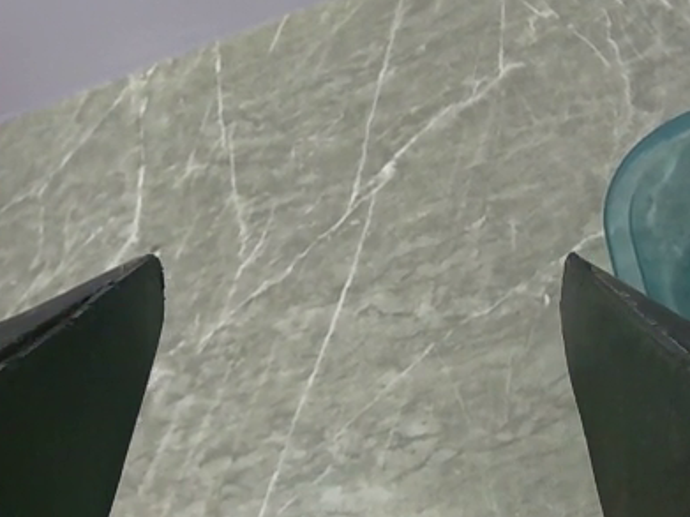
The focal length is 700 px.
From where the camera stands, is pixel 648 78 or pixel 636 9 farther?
pixel 636 9

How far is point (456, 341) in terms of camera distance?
1.583 feet

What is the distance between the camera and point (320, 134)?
645 millimetres

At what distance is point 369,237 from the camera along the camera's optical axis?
0.560 metres

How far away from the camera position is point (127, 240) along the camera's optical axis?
682 millimetres

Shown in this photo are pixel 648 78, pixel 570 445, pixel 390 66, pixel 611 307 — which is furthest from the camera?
pixel 390 66

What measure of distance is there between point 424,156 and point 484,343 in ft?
0.591

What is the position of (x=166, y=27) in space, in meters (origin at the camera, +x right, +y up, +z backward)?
(-0.206, 0.268, -0.790)

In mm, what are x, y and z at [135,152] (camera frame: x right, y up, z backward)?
(-226, 115, -753)

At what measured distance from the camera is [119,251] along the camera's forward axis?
67.9 cm

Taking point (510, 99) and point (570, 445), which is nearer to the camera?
point (570, 445)

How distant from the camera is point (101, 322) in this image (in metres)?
0.122

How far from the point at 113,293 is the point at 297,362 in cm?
40.9

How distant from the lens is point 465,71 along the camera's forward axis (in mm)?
608

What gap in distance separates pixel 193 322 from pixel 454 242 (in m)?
0.230

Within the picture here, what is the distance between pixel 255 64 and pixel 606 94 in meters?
0.382

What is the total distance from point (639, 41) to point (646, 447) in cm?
52.6

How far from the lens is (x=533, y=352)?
17.91 inches

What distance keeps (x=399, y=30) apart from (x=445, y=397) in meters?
0.381

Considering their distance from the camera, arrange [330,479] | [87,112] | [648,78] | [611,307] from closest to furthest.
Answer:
[611,307]
[330,479]
[648,78]
[87,112]

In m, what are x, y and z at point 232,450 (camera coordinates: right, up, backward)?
(-0.080, -0.137, -0.516)

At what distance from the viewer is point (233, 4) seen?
762 millimetres

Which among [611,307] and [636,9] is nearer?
[611,307]
